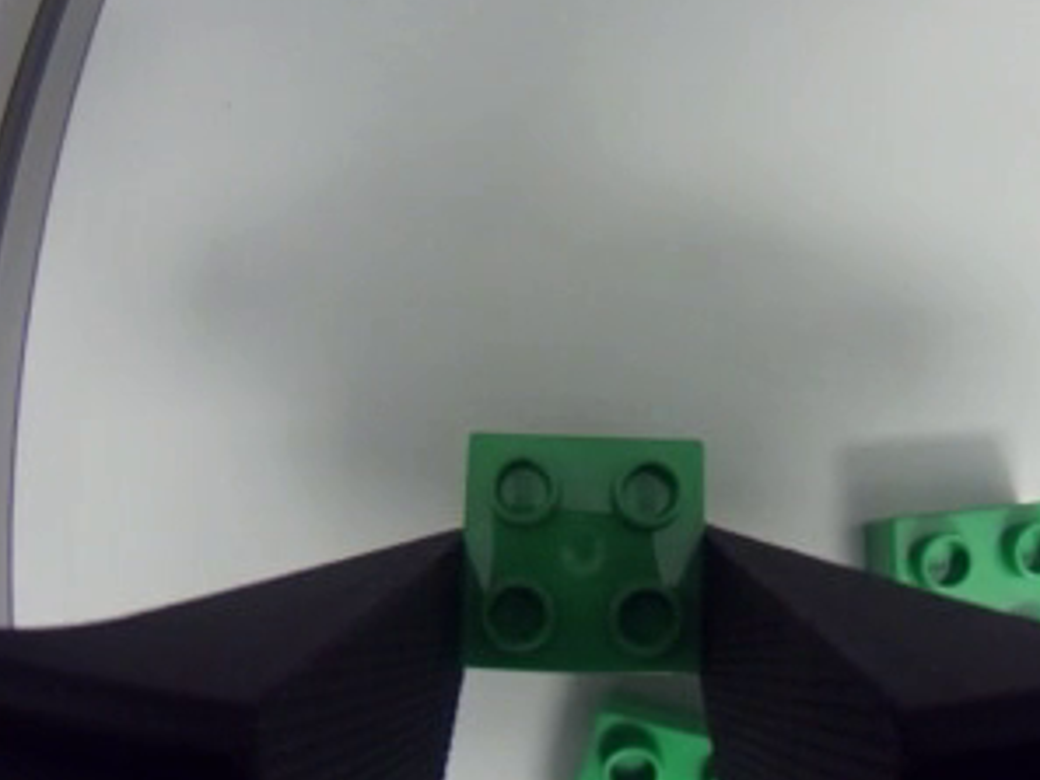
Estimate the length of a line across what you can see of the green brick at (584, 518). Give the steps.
Real size ≈ 3.3 cm
Edges: (579, 673), (587, 435)
Size in pixels = √((587 - 579)² + (673 - 435)²) = 238 px
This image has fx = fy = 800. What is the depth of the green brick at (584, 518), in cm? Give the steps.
Depth = focal length × real size / size in pixels = 800 × 3.3 / 238 = 11.1 cm
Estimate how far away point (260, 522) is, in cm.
14.5
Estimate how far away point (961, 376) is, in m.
0.14
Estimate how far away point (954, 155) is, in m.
0.15
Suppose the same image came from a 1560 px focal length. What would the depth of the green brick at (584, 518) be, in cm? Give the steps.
Depth = focal length × real size / size in pixels = 1560 × 3.3 / 238 = 21.6 cm
